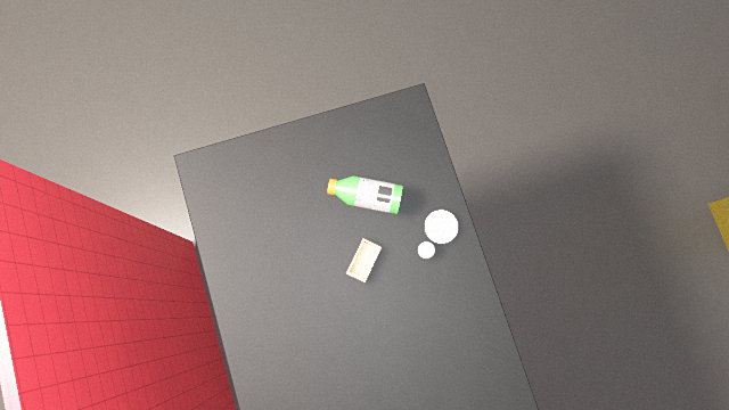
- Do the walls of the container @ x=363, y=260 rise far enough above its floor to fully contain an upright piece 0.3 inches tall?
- yes
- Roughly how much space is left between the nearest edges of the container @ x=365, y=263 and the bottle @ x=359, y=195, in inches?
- about 2.2 inches
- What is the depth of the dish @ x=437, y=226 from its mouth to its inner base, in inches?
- about 0.3 inches
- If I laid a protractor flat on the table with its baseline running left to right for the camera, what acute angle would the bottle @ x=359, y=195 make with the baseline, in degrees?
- about 11°
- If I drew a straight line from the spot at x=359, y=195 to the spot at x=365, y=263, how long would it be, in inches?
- about 5.1 inches
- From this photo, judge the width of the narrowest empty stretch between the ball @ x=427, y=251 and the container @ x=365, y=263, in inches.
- about 2.7 inches
